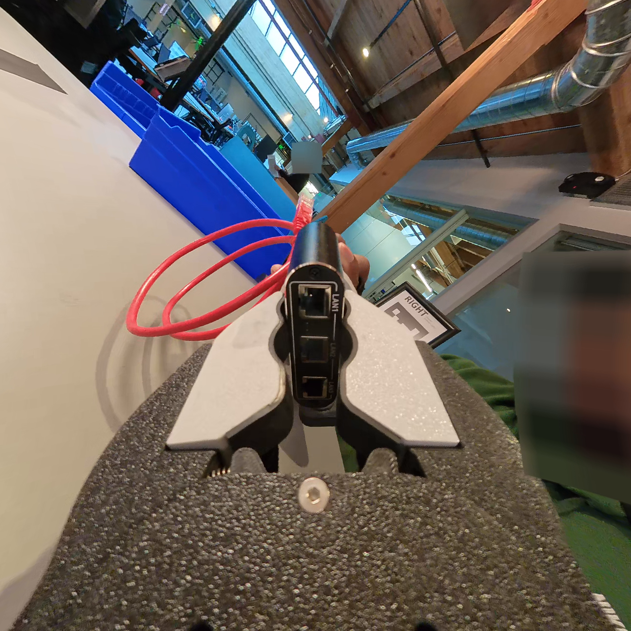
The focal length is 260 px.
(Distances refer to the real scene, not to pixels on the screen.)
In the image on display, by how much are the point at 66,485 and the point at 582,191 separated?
301.8 centimetres

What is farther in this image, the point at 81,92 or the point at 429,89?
the point at 429,89

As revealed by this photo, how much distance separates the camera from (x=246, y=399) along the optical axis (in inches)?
2.86

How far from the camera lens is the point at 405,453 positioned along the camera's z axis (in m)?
0.062

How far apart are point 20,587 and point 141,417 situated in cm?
10.2

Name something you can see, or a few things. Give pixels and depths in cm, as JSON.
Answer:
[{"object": "pale bench", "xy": [58, 222], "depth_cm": 22.9}]

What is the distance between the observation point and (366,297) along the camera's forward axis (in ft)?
10.824

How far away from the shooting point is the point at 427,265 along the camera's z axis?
497.4cm

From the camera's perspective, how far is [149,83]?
2.971 meters

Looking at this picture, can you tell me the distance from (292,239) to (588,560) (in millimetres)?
386

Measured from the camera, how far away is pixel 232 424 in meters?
0.066

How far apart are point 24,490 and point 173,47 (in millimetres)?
6643

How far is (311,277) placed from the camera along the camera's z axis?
101mm

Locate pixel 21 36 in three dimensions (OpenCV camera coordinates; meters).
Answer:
(-0.479, -0.454, 0.431)

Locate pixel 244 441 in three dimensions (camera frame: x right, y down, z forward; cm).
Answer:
(-1.7, 3.1, 6.5)

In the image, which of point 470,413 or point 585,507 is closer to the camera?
point 470,413

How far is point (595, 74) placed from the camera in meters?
1.413

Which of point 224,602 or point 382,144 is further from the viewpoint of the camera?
point 382,144
